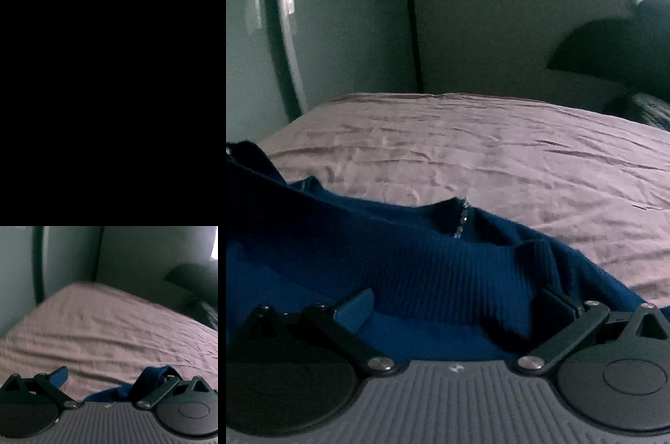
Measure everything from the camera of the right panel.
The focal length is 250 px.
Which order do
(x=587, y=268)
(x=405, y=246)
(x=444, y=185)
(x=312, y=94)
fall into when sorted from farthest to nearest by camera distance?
(x=312, y=94), (x=444, y=185), (x=405, y=246), (x=587, y=268)

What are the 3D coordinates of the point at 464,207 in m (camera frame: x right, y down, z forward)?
(0.012, -0.011, 0.192)

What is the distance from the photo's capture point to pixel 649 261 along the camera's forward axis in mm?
150

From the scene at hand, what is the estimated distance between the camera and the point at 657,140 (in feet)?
1.049

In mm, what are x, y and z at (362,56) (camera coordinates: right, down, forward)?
(-446, -844, 1063)

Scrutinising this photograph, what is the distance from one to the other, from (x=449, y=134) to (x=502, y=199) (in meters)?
0.153

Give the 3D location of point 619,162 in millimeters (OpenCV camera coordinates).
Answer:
(209, -76, 261)

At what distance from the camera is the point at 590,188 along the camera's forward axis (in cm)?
22.3

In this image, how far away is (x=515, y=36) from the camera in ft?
3.293

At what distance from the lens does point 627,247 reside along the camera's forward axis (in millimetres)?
164

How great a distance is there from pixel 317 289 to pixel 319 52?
1.149m

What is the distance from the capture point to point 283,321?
0.076 metres

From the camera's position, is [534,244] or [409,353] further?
[534,244]

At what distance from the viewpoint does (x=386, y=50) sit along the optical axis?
120.9 centimetres

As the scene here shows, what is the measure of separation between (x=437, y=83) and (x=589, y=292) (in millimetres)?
1451

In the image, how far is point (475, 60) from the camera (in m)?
1.151

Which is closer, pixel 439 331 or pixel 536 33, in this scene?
pixel 439 331

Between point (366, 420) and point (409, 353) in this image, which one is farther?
point (409, 353)

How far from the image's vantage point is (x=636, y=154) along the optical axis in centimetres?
27.7

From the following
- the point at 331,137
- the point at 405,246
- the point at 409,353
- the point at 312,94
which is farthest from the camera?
the point at 312,94

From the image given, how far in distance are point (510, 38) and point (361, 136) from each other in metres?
1.116

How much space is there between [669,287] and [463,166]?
0.222 meters

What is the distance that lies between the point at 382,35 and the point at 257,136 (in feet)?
2.944
